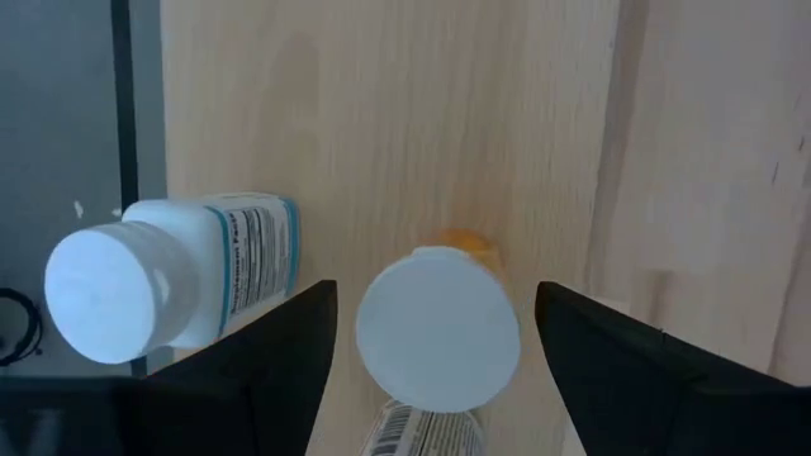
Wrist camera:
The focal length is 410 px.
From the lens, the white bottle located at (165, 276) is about 0.103 meters away.
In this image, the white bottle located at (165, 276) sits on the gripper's left.
